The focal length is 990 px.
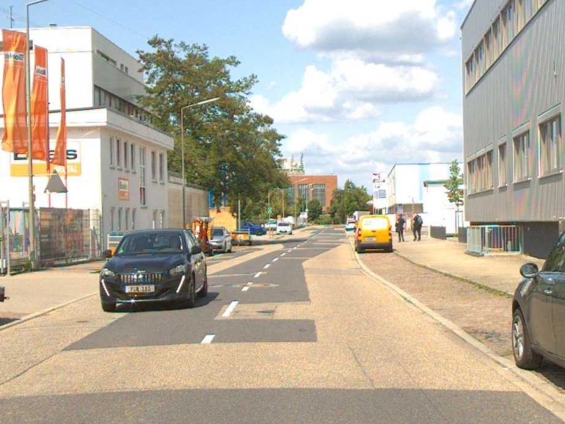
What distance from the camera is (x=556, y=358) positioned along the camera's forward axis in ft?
30.9

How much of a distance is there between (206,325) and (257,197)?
58.5 metres

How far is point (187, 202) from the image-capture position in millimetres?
65843

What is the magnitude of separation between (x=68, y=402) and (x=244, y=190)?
66.7 meters

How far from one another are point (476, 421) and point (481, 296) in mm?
13278

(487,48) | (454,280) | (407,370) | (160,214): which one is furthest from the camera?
(160,214)

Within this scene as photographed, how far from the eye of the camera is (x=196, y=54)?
253 feet

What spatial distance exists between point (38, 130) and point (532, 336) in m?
30.0

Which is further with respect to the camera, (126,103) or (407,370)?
(126,103)

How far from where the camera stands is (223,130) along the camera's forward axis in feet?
234

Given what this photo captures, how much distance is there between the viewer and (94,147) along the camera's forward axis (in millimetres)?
43168

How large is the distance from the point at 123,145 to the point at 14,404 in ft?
129

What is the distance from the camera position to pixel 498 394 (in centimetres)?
896

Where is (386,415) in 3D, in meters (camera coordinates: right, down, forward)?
(0.84, 1.55, 7.86)

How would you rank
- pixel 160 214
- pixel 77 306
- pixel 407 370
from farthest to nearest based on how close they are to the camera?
pixel 160 214
pixel 77 306
pixel 407 370

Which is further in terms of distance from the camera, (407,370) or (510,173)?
(510,173)

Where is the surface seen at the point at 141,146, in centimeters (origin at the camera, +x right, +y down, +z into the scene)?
(-723, -316, 5097)

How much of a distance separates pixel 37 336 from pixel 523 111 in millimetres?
22373

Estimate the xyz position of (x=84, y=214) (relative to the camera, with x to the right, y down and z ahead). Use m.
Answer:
(-8.07, 0.11, 40.61)

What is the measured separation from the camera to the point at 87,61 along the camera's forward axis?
64452mm

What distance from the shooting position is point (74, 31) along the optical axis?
69.5 metres

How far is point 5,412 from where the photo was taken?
831cm

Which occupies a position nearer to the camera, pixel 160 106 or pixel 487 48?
pixel 487 48
